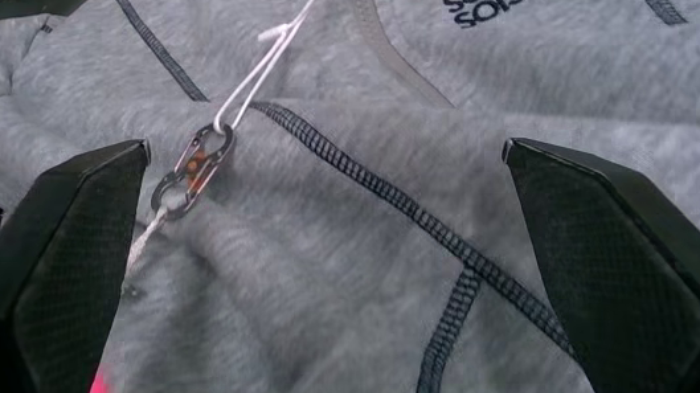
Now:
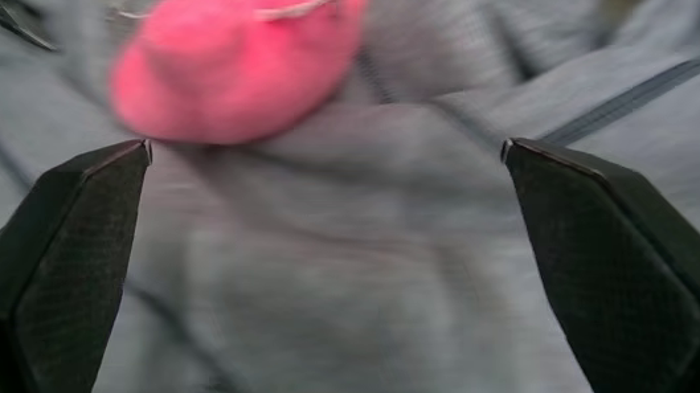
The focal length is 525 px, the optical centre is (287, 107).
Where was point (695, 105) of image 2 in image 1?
out of view
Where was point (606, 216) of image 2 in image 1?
on the gripper
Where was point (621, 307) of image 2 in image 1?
on the gripper
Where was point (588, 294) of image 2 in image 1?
on the gripper
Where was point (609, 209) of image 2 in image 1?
on the gripper
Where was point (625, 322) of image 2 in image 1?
on the gripper
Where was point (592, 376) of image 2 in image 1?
on the gripper
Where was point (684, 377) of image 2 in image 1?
on the gripper
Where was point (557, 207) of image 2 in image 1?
on the gripper
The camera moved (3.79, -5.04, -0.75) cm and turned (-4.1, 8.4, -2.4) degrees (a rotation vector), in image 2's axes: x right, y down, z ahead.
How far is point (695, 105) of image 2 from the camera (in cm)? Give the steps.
Match in image 1: out of view, so can't triangulate
Depth by eye ≈ 14.0 cm
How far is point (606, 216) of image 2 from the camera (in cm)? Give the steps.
Match in image 1: it moves with the camera, so can't triangulate
Depth by eye ≈ 7.1 cm
